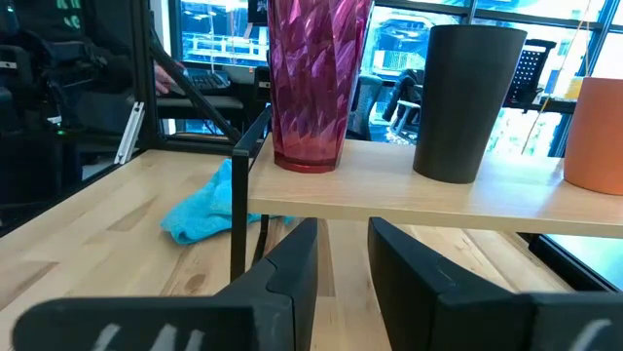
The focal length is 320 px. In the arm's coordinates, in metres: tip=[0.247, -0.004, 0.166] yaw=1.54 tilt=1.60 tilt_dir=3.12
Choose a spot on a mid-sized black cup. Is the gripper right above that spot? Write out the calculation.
Mid-sized black cup: at (474, 52)
Going straight down, the gripper lands: below the image
Error right in the image: about 0.100 m
Error up in the image: about 0.159 m
Image right, in the arm's axes = (cos(yaw), sin(yaw)) = (cos(1.54), sin(1.54)) = (0.031, 1.000)
Image up, in the arm's axes = (-sin(yaw), cos(yaw)) = (-1.000, 0.031)
Move = error right * image right + error up * image up = 0.100 * (0.031, 1.000) + 0.159 * (-1.000, 0.031) = (-0.156, 0.105) m
Goal = tip + move = (0.247, -0.004) + (-0.156, 0.105) = (0.091, 0.101) m
Length of the move = sqrt((-0.156)^2 + 0.105^2) = 0.188 m
Lined up (within 0.02 m)? 0.188 >= 0.02, so no
